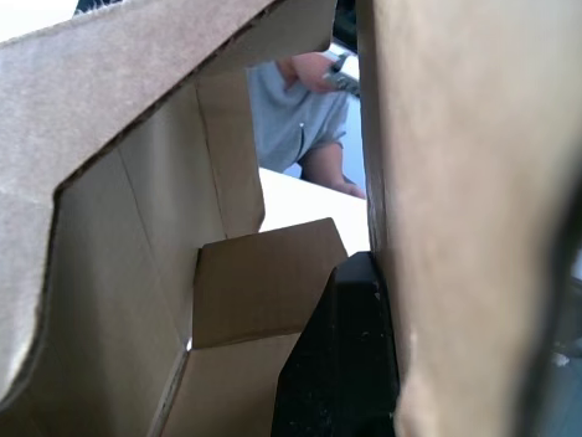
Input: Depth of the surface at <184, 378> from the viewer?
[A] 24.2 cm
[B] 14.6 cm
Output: B
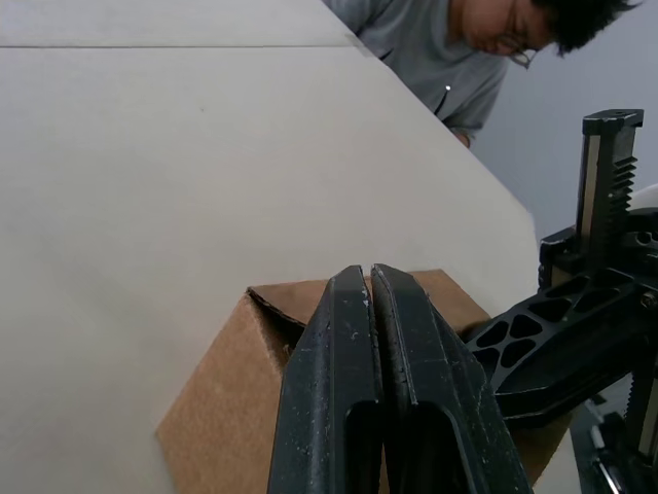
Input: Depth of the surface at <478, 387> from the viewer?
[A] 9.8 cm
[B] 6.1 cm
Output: B
